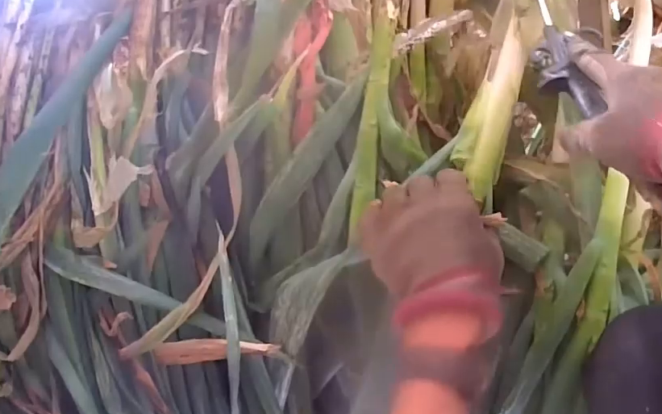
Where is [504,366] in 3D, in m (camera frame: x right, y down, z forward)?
(0.153, 0.144, 0.408)

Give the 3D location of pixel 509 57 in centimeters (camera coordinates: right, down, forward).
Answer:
(16.6, -15.2, 45.1)

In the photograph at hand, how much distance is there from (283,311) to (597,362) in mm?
258

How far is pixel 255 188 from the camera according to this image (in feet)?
1.60

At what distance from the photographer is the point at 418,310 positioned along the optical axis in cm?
32.4

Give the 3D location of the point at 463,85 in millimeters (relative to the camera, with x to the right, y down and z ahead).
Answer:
(147, -143, 551)

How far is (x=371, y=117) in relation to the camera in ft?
1.44

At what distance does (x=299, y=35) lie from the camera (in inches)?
18.18

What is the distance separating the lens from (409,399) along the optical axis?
290 mm

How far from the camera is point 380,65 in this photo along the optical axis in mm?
443

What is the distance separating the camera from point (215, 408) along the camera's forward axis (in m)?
0.48

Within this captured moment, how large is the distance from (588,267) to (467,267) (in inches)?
5.36

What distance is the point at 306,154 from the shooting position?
0.44m

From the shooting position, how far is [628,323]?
0.30 m
